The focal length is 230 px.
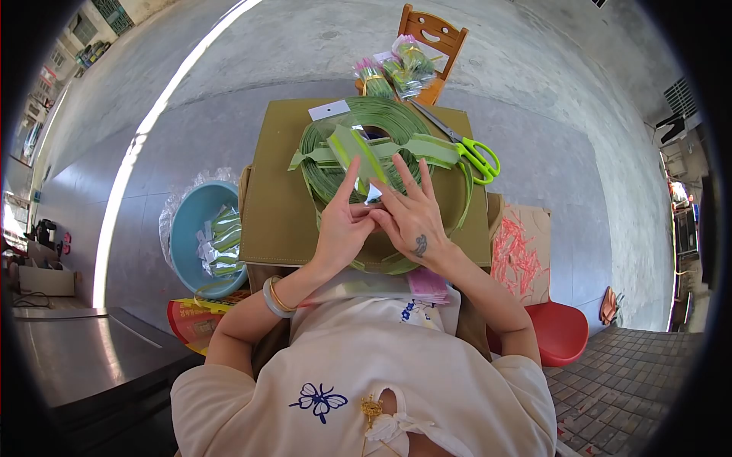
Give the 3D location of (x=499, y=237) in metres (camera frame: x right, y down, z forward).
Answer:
(0.397, 0.022, 0.581)

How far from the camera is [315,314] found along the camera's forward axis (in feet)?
1.163

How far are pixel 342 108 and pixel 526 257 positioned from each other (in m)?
0.655

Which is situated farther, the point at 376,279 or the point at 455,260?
the point at 376,279

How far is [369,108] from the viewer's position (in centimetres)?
38.2

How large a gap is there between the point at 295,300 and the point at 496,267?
54.6 cm

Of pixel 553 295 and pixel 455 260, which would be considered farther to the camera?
pixel 553 295

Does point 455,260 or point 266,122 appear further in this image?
point 266,122

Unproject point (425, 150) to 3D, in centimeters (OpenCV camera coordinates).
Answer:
(10.6, -12.8, 35.3)

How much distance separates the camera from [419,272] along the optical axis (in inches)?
15.70

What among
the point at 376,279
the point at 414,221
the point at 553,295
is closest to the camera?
the point at 414,221

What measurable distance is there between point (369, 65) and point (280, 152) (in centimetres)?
49.9

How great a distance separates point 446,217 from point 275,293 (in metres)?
0.303

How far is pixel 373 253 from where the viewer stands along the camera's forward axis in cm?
38.2

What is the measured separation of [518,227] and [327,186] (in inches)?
22.87

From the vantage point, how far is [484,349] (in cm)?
33.4

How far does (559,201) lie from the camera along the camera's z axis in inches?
37.66

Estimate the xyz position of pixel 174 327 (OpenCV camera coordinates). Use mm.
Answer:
(-550, 291, 483)

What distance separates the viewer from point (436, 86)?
28.54 inches

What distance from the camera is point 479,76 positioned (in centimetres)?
110.5

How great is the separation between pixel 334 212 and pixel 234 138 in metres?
1.046

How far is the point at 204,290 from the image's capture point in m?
0.574

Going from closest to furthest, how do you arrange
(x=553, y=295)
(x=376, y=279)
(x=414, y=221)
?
(x=414, y=221) → (x=376, y=279) → (x=553, y=295)
